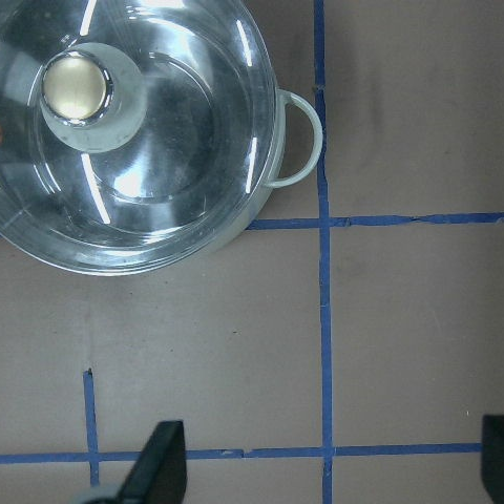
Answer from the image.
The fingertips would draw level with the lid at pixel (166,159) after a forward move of 27 cm.
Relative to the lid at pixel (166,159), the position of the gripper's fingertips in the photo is lower.
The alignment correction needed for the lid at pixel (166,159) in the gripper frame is 12 cm left and 11 cm up.
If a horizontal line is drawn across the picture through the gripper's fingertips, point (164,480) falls below it.
